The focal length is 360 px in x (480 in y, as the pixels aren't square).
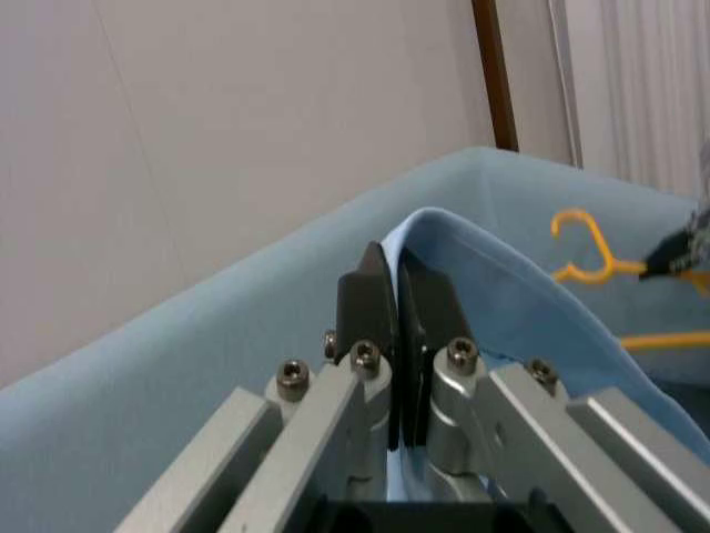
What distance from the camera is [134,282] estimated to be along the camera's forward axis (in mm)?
566

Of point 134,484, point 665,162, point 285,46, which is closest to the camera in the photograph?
point 134,484

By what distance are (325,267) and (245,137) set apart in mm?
225

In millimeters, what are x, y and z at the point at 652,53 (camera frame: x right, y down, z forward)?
(746, -399, 875)

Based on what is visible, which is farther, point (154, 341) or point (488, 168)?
point (488, 168)

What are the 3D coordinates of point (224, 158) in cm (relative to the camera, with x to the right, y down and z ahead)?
(-21.6, -14.3, 61.4)

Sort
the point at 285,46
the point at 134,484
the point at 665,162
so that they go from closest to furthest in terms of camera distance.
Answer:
the point at 134,484 → the point at 285,46 → the point at 665,162

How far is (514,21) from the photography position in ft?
3.160

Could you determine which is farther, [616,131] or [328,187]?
[616,131]

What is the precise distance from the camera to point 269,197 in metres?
0.659

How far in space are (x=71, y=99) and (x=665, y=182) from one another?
1313 mm

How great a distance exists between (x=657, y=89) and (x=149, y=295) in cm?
120.1

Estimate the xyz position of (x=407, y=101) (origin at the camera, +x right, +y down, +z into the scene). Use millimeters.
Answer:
(128, -282, 802)

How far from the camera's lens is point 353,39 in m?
0.721

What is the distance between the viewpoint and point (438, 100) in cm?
84.7

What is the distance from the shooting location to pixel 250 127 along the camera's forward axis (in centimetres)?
63.0

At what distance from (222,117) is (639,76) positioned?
1.022 metres

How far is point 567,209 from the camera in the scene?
1.988 feet

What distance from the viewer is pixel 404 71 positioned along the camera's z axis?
791 millimetres

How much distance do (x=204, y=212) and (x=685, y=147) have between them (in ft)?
3.727

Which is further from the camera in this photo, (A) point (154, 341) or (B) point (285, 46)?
(B) point (285, 46)

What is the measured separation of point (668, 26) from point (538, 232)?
58.7cm

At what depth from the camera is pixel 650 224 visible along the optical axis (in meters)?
0.508
